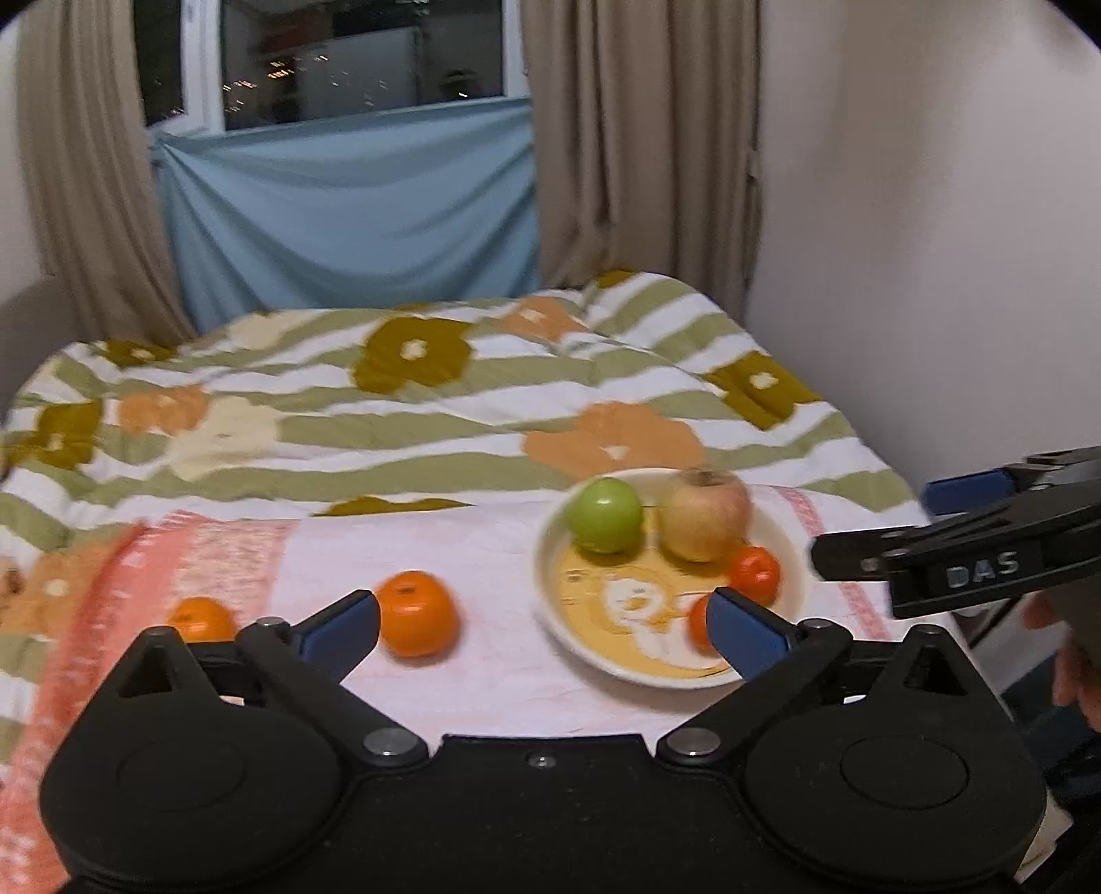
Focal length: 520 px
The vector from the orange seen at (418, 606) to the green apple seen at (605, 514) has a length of 0.145 m.
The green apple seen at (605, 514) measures 0.055 m across.
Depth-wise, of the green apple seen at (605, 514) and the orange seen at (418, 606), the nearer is the orange.
